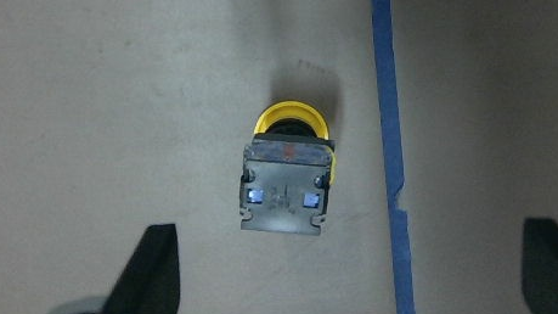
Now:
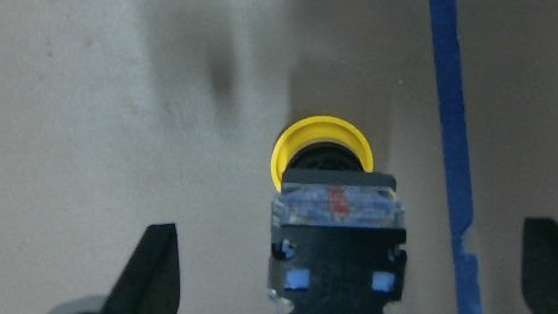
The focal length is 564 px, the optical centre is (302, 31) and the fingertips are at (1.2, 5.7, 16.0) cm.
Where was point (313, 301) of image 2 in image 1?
[265, 210]
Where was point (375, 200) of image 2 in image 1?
[312, 151]
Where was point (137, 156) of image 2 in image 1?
[159, 126]
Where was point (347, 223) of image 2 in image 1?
[289, 161]
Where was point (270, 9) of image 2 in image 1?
[257, 23]
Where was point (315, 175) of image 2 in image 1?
[277, 136]
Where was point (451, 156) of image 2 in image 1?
[387, 134]
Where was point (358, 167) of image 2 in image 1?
[311, 135]
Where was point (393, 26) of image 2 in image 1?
[345, 37]
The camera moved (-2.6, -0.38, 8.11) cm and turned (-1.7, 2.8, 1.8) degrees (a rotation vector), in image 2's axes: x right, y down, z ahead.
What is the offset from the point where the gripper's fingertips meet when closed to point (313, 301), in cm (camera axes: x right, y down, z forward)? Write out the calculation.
Same point in image 1: (265, 210)
Lens distortion: small
Without the rotation = (265, 210) rotated by (1.7, -2.8, -1.8) degrees = (243, 194)
Disparity in y = 194 − 301 = -107 px
Pixels from centre = 194 − 31 = 163 px
Depth = (focal length × move down − pixels from centre × move ahead) / disparity = (564 × (-0.38) − 163 × 8.11) / (-107) = (-214.32 − 1321.93) / (-107) = -1536.25 / (-107) = 14.4 cm
Right of the camera = (x − centre x) × depth / focal length = (313 − 302) × 14.4 / 564 = 0.3 cm
Down from the camera = (y − centre y) × depth / focal length = (301 − 31) × 14.4 / 564 = 6.9 cm
Offset = (right, down, depth) − fingertips = (0.3, 6.9, 14.4) − (1.2, 5.7, 16.0) = (-0.9, 1.2, -1.6) cm
Would closing now pinch that exact spot? yes
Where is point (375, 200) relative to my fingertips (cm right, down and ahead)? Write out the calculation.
Same point in image 1: (312, 151)
Lens distortion: small
Without the rotation = (312, 151) rotated by (1.7, -2.8, -1.8) degrees = (288, 134)
Disparity in x = 288 − 375 = -87 px
Pixels from centre = 288 − 302 = -14 px
Depth = (focal length × move right − pixels from centre × move ahead) / disparity = (564 × (-2.6) − (-14) × 8.11) / (-87) = (-1466.4 − (-113.54)) / (-87) = -1352.86 / (-87) = 15.6 cm
Right of the camera = (x − centre x) × depth / focal length = (375 − 302) × 15.6 / 564 = 2.0 cm
Down from the camera = (y − centre y) × depth / focal length = (200 − 31) × 15.6 / 564 = 4.7 cm
Offset = (right, down, depth) − fingertips = (2.0, 4.7, 15.6) − (1.2, 5.7, 16.0) = (0.8, -1.0, -0.4) cm
Would closing now pinch that exact spot? maybe
